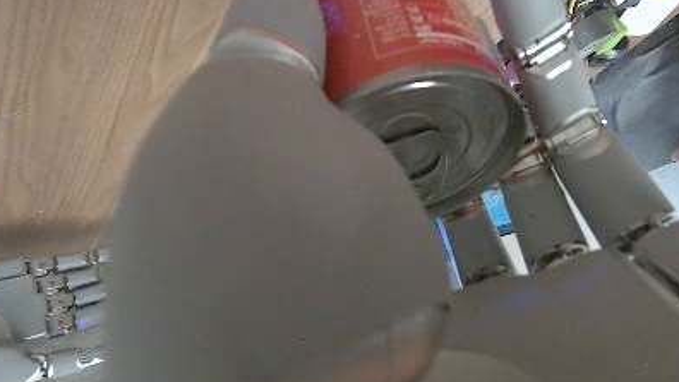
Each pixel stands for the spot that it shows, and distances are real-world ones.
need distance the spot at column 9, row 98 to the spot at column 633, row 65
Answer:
Approx. 1.483 metres
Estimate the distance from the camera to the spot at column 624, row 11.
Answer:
Approx. 0.730 metres
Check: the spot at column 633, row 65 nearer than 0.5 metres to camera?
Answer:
No
